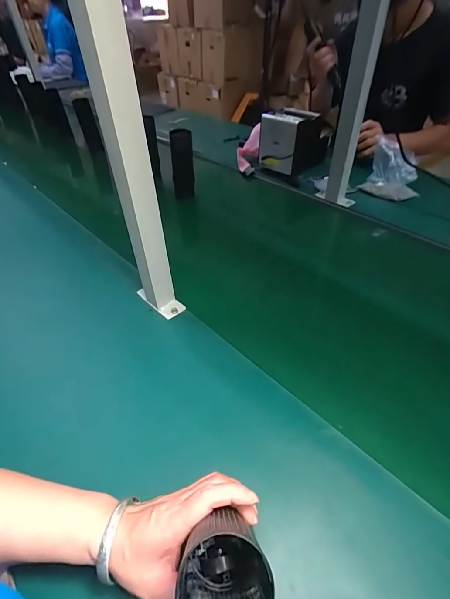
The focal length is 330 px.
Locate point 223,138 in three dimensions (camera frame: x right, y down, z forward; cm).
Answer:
(-0.7, -61.3, 123.8)

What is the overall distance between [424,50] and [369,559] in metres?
1.26

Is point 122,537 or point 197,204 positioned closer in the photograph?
point 122,537

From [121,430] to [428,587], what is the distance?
82.8 cm

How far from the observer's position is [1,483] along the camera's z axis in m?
0.28

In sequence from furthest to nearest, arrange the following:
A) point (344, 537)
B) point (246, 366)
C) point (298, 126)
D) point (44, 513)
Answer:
point (298, 126)
point (246, 366)
point (344, 537)
point (44, 513)

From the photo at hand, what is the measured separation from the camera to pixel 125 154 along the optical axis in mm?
606

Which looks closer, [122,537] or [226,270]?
[122,537]

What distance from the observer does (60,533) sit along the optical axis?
0.26 m

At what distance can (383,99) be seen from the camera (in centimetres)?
105.4

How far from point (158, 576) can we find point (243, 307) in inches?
32.24

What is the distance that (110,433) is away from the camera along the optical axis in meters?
0.95

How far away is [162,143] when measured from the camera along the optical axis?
1255 mm

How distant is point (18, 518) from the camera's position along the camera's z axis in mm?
261

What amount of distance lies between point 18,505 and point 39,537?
1.35 inches

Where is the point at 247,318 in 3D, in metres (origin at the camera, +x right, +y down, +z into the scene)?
(0.072, 0.062, 1.045)

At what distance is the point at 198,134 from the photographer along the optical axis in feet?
4.06

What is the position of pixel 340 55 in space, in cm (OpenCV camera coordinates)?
(33.2, -70.2, 93.5)

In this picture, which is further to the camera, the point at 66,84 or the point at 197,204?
the point at 66,84

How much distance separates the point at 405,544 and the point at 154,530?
0.799 feet

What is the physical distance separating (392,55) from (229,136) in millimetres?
565

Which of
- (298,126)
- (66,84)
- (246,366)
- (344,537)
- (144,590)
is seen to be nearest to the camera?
(144,590)

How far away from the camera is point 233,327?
1065 millimetres
